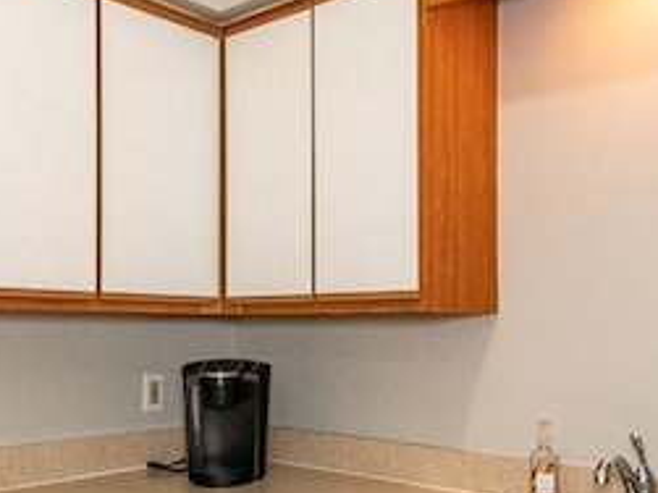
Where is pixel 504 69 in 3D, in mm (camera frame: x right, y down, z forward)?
(424, -413, 1946)

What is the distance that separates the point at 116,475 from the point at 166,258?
0.64 m

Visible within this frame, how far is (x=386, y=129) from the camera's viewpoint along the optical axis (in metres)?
1.82

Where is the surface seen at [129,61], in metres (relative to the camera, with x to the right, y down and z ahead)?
(-0.48, -0.44, 2.01)

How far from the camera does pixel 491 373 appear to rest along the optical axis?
1888 millimetres

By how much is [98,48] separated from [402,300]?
0.93m

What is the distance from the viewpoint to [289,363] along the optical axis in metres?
2.37

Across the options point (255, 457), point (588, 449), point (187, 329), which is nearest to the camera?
point (588, 449)

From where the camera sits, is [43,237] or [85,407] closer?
[43,237]

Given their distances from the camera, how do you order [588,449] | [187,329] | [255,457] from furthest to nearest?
1. [187,329]
2. [255,457]
3. [588,449]

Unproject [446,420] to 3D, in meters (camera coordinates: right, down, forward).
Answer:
(0.30, 0.45, 1.96)

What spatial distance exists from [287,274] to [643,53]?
37.5 inches

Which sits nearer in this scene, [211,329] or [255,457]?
[255,457]

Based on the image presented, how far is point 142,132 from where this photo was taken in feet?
6.64

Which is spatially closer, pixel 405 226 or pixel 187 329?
pixel 405 226

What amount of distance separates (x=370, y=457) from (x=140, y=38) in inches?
48.6

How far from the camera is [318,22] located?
6.56 ft

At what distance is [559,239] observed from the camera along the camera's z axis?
1.80 meters

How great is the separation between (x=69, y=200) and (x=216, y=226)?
16.9 inches

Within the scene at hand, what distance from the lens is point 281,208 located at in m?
2.03

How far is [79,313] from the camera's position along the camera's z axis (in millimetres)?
2019

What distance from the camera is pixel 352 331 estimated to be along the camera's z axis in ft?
7.25

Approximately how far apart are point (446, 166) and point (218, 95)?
74 cm
